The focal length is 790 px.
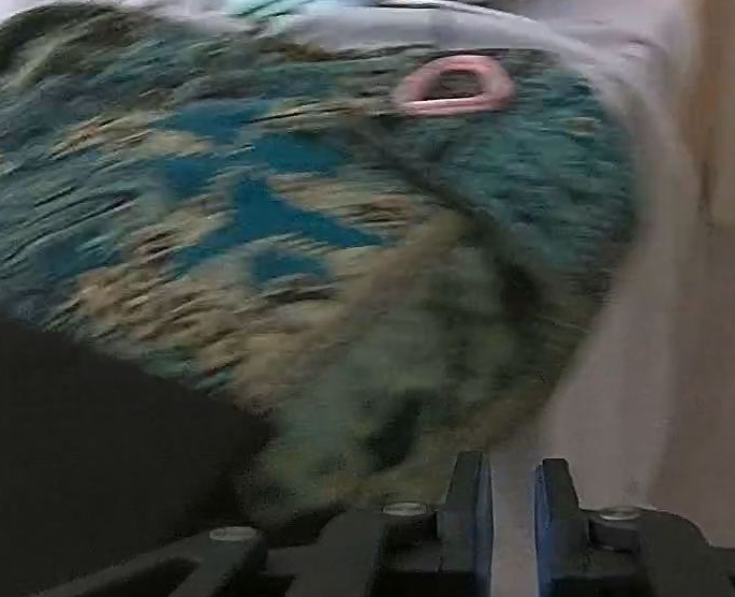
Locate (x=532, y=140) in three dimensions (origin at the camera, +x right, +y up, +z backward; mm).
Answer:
(63, 61, -299)

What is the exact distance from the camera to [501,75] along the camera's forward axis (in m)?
0.338

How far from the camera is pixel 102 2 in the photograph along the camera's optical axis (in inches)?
18.23

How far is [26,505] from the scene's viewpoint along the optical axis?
6.21 inches

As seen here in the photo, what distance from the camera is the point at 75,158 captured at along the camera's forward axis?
1.043 ft

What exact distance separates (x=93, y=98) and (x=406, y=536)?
338 mm

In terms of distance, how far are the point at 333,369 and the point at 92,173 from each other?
6.07 inches

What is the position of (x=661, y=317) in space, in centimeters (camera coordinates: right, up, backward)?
(16.4, -1.1, -42.8)

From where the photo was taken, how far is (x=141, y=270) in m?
0.240

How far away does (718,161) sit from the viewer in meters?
1.167

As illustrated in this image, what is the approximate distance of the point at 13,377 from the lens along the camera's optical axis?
199mm

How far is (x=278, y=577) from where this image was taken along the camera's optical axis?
0.085 metres

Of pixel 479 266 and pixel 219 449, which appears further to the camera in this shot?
pixel 479 266

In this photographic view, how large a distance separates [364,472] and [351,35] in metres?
0.288

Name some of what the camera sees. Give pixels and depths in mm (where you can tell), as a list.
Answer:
- pink ring (452, 90)
- bedspread (205, 206): 267 mm

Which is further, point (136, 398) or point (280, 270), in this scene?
point (280, 270)

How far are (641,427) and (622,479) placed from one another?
0.109ft
